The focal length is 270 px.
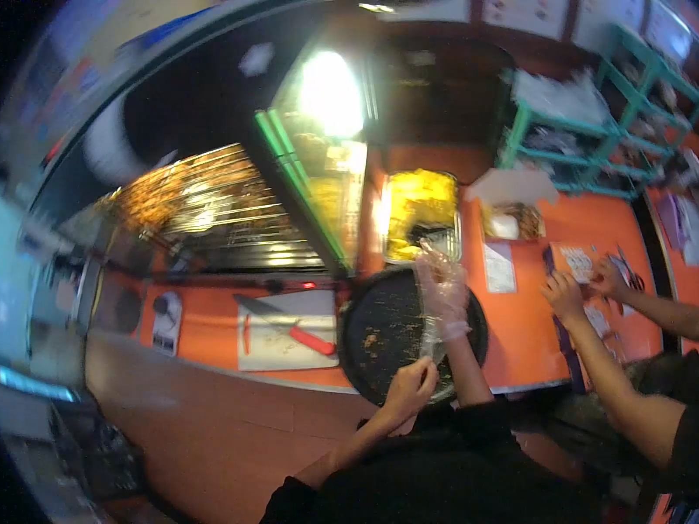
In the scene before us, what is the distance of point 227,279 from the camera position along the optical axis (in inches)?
29.11

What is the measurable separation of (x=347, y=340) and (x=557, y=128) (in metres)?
0.77

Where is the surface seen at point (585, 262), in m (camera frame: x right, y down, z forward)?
(0.636, -0.004, 0.522)

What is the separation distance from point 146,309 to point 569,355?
1387 millimetres

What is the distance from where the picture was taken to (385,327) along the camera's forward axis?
24.24 inches

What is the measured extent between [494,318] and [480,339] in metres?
0.11

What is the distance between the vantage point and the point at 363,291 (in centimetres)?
65.0

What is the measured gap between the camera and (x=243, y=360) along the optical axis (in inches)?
27.31

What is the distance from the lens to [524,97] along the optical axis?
0.43 metres

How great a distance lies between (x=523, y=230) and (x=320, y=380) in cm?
66.5

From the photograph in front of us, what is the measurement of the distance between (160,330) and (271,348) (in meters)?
0.48

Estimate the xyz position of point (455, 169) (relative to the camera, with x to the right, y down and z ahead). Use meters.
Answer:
(0.440, -0.397, 1.025)

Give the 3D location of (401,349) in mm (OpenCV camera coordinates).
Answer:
(121, 206, 603)

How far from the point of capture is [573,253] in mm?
538

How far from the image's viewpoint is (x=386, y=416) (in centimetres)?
37.5

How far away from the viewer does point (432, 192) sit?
697mm

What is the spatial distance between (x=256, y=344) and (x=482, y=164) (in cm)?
121.4

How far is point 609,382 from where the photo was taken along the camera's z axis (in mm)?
263
